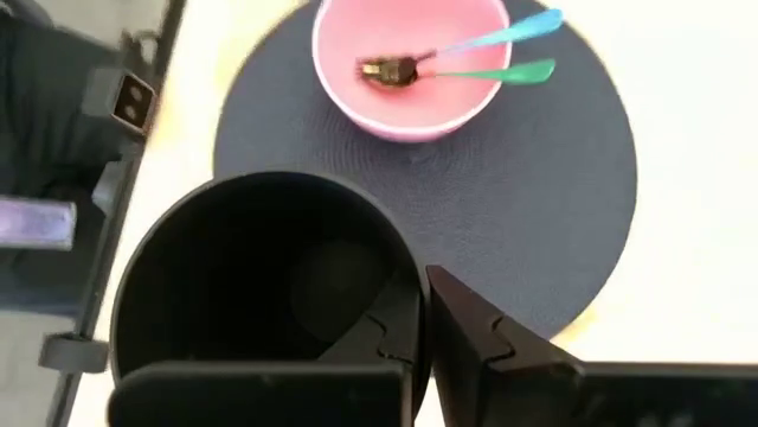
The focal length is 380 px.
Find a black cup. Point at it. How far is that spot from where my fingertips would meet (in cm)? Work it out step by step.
Where the fingertips would meet: pixel (417, 281), depth ~ 10.9 cm
Black cup: pixel (272, 255), depth ~ 14.5 cm
Forward = object depth - fingertip depth = 14.5 - 10.9 = 3.6 cm
Right of the fingertips ~ -5.1 cm
Down from the fingertips ~ -0.4 cm
Total distance = sqrt(forward**2 + right**2 + down**2) = sqrt(3.6**2 + (-5.1)**2 + (-0.4)**2) = 6.3 cm
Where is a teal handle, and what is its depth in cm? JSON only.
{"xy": [543, 23], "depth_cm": 26.7}
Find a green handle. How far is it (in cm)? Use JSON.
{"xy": [530, 72], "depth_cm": 26.1}
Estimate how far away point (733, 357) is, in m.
0.309
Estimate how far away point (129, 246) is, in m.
0.347
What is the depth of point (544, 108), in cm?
35.1
